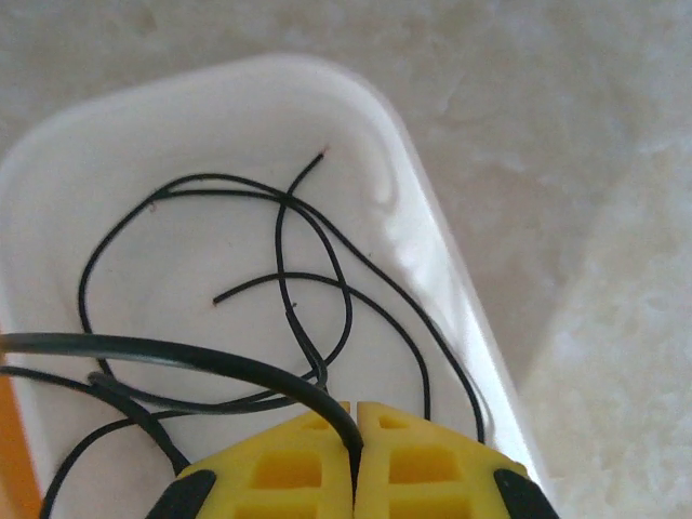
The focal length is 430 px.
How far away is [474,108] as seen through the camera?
0.253 m

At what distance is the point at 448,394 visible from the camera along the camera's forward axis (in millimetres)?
221

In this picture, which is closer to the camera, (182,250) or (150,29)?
(182,250)

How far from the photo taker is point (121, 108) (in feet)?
0.541

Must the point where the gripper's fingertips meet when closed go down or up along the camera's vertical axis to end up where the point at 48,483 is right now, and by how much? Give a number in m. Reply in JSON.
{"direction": "down", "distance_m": 0.036}

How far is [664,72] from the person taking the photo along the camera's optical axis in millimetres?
273

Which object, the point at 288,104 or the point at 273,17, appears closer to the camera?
the point at 288,104

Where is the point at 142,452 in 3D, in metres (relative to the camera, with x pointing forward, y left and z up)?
(0.189, 0.091, -0.084)

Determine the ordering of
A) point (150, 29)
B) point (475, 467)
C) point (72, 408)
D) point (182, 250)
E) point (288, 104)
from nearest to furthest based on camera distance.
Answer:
1. point (475, 467)
2. point (72, 408)
3. point (288, 104)
4. point (182, 250)
5. point (150, 29)

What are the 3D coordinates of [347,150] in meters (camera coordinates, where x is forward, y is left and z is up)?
(0.230, -0.001, 0.061)

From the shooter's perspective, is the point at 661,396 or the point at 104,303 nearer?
the point at 104,303

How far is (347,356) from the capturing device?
0.217 metres

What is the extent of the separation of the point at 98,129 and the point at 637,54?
317 millimetres

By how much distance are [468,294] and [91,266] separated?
167 millimetres

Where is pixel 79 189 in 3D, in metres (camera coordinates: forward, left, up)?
(0.178, 0.113, 0.031)

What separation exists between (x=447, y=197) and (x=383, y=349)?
0.093m

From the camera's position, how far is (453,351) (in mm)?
190

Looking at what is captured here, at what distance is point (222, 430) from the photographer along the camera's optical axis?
0.670 ft

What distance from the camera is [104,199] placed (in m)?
0.192

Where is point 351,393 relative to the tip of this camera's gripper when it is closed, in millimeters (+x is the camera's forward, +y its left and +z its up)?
(121, -2, -30)

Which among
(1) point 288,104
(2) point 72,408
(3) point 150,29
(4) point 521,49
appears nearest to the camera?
(2) point 72,408

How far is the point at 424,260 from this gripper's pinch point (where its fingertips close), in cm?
10.6

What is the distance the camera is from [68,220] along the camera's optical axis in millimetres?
177

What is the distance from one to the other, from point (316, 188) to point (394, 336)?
88 millimetres

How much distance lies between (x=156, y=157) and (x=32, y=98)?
0.094 metres

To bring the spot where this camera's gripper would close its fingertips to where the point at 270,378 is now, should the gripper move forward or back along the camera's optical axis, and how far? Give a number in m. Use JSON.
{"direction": "back", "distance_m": 0.032}

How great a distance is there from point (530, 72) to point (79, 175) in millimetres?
255
